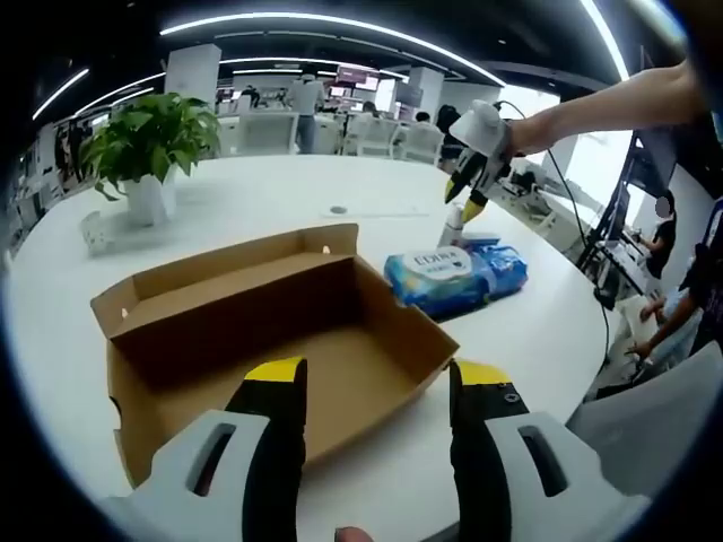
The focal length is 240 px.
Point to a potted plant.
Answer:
(151, 142)

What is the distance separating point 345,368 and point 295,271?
0.118m

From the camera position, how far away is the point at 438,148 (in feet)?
9.226

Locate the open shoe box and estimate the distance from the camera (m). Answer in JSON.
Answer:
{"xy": [270, 329], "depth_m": 0.244}

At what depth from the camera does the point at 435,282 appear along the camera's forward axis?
11.96 inches

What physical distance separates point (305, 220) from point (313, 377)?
1.138 ft

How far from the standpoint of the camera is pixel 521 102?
153.60 inches

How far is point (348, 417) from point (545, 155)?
18.345 ft

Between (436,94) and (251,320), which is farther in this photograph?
(436,94)

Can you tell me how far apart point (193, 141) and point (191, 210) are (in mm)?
168

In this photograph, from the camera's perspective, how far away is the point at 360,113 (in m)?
2.691

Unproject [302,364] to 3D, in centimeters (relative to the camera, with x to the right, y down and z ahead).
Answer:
(-3.4, 4.9, 10.5)

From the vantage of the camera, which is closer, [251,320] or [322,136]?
[251,320]

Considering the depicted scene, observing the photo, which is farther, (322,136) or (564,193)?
(564,193)

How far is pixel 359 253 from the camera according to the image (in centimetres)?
42.9

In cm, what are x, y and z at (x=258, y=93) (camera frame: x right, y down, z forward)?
(-260.0, -387.9, 401.8)

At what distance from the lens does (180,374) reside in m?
0.179

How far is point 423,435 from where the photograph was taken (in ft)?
0.637

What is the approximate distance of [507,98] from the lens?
4.163 meters
